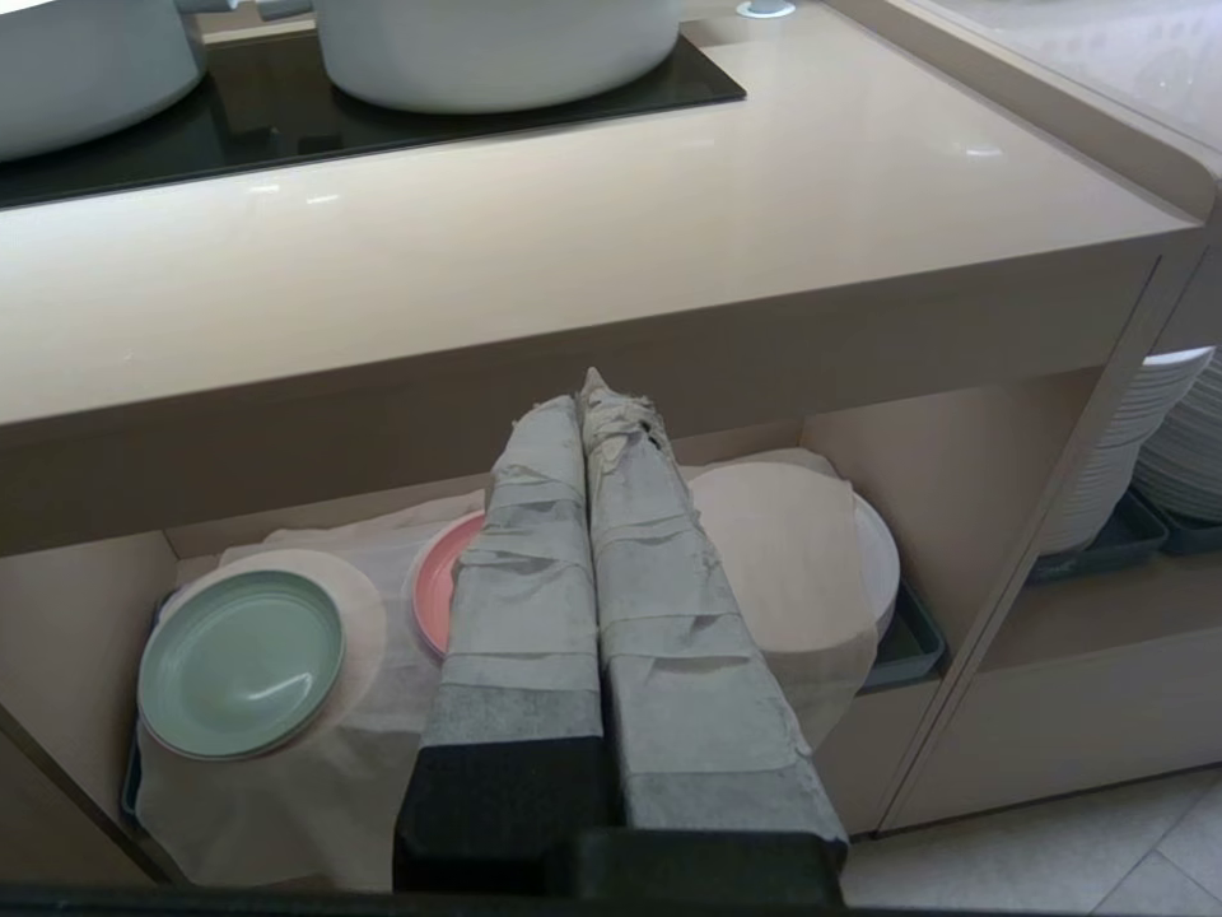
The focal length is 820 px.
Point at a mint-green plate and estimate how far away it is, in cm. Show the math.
Pixel: (241, 657)
Edge pixels: (141, 664), (340, 664)
Size in pixels = 340 - 141 = 199 px
True size ≈ 18.5 cm
Depth = focal length · true size / size in pixels = 820 · 18.5 / 199 = 76.2 cm
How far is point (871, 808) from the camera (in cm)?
96.7
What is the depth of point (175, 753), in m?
0.70
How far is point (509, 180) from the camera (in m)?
0.55
